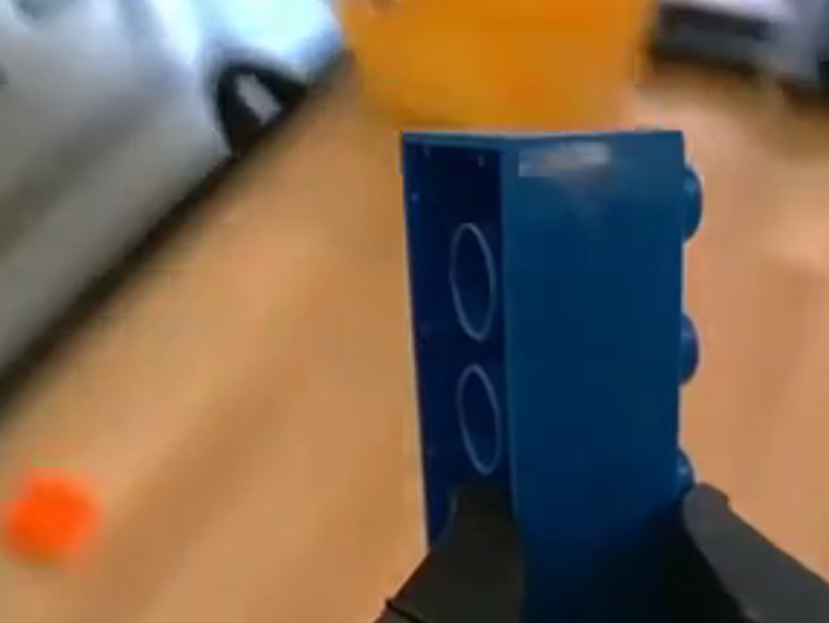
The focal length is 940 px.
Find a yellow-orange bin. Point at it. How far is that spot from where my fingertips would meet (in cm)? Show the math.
Where the fingertips would meet: pixel (591, 547), depth ≈ 11.0 cm
Yellow-orange bin: pixel (500, 36), depth ≈ 68.6 cm
Forward = object depth - fingertip depth = 68.6 - 11.0 = 57.6 cm
Right of the fingertips ≈ -1.3 cm
Down from the fingertips ≈ -27.3 cm
Total distance = sqrt(forward^2 + right^2 + down^2) = sqrt(57.6^2 + (-1.3)^2 + (-27.3)^2) = 63.8 cm
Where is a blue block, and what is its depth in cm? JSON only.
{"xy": [549, 215], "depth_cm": 9.1}
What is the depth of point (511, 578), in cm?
8.5
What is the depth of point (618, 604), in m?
0.101
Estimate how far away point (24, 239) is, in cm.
202.2
